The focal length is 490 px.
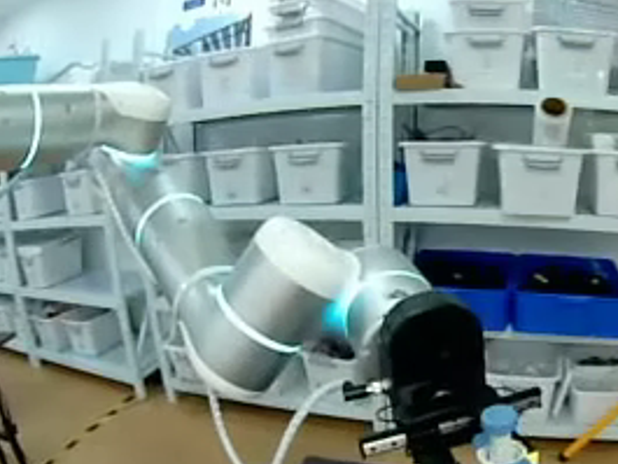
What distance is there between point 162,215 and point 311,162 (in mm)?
1329

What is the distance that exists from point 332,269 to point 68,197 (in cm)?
246.0

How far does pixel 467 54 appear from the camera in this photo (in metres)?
1.614

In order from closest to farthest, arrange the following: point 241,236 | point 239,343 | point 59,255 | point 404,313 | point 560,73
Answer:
1. point 404,313
2. point 239,343
3. point 560,73
4. point 241,236
5. point 59,255

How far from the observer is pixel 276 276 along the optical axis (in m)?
0.430

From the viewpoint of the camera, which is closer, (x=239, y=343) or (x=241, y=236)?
(x=239, y=343)

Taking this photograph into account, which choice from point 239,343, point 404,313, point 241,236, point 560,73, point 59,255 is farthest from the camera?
point 59,255

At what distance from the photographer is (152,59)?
2402 mm

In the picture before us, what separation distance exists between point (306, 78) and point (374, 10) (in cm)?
35.4

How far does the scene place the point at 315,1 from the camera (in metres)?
1.727

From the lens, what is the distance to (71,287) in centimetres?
279.4

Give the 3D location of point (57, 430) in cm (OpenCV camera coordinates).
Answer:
(-141.3, 92.6, 221.9)

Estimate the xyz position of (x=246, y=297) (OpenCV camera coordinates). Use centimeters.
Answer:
(-5.8, 5.6, 44.1)

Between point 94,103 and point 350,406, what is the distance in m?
1.731

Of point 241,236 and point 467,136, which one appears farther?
point 241,236

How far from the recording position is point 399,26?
74.87 inches

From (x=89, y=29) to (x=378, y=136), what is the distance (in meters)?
2.542

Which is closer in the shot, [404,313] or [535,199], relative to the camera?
[404,313]

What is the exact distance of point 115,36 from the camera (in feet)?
9.587

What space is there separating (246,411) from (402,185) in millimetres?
1301

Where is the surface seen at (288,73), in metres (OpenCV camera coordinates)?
(-0.110, -0.610, 1.854)

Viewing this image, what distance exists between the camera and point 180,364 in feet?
7.551

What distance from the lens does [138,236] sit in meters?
0.578
